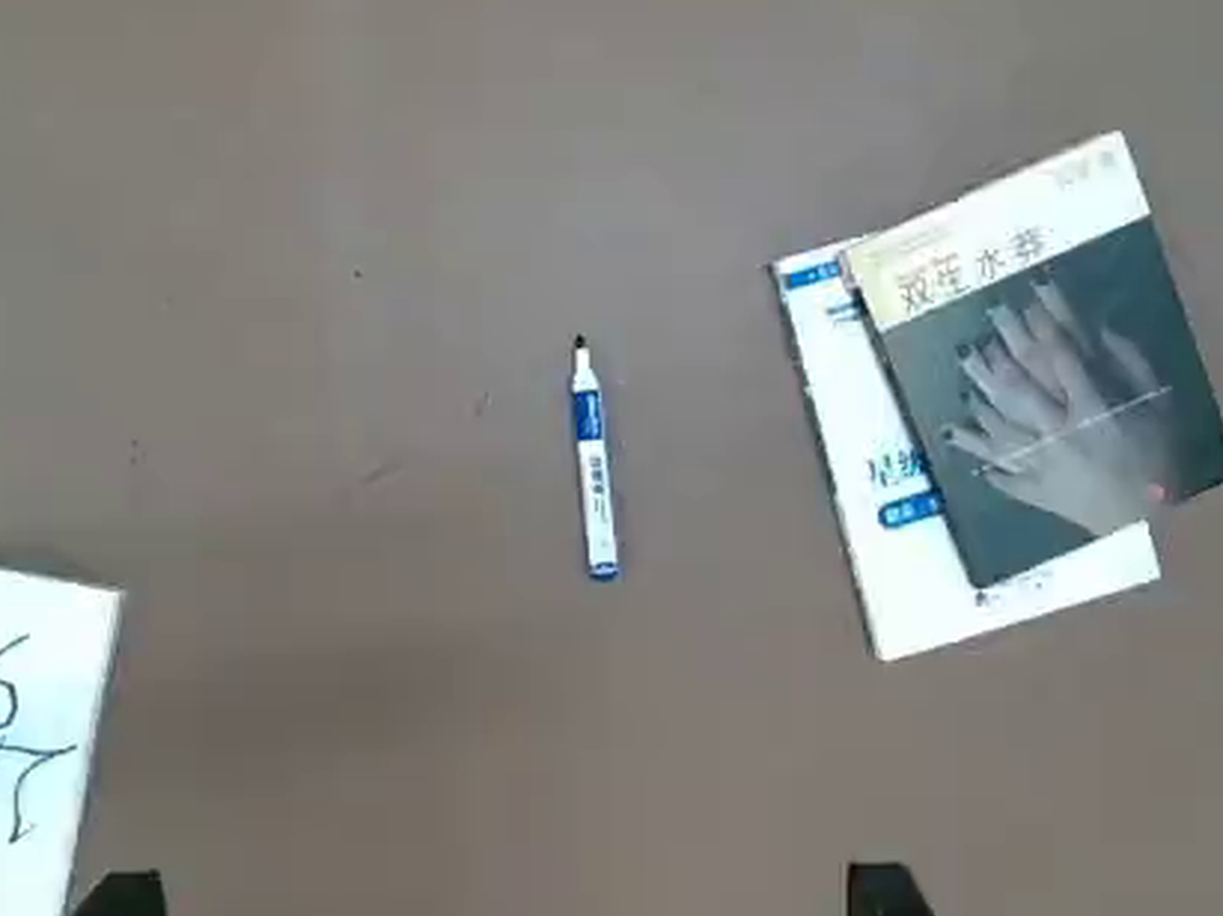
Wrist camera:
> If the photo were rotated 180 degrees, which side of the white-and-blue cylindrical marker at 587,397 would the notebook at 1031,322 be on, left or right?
left
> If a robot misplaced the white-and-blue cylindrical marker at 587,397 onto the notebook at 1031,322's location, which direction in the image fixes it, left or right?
left
